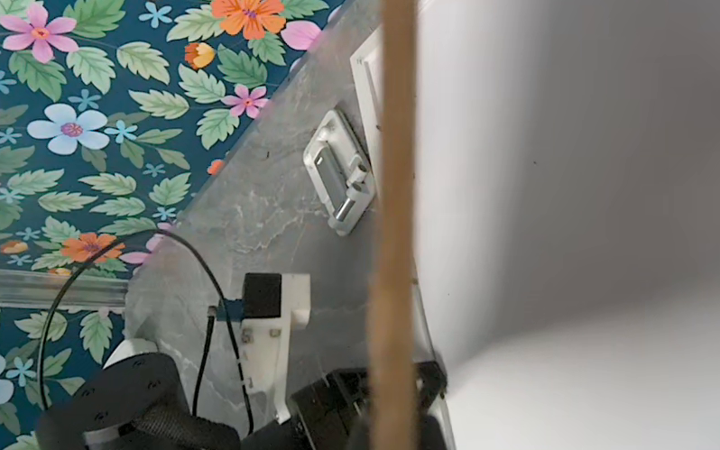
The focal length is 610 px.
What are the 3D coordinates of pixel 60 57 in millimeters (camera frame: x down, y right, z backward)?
(-176, -328, -660)

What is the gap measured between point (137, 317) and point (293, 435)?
2.246ft

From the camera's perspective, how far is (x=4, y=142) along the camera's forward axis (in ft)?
2.462

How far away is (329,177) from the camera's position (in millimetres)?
583

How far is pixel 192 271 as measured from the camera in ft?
2.763

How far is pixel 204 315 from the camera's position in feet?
2.600

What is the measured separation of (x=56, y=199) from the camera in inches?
34.03

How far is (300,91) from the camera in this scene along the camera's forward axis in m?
0.694

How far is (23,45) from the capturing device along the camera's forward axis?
25.01 inches

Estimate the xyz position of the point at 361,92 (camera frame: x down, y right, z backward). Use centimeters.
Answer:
(-12.5, 0.4, -58.5)

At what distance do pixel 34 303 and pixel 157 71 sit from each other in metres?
0.501

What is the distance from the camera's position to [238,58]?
71.0 centimetres

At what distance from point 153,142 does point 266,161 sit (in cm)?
18.4
